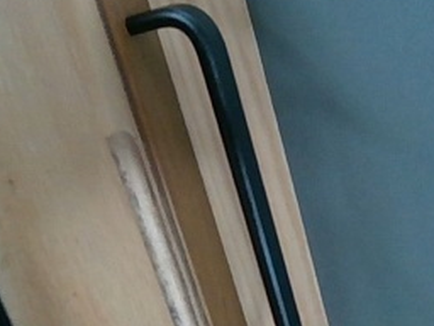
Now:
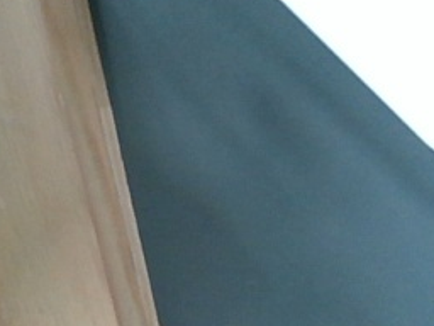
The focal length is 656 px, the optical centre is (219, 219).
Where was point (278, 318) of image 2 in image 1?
out of view
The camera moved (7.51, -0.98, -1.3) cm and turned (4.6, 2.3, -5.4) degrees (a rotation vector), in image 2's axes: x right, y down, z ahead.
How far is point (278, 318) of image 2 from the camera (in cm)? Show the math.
Same point in image 1: out of view, so can't triangulate
Depth ≈ 38.9 cm
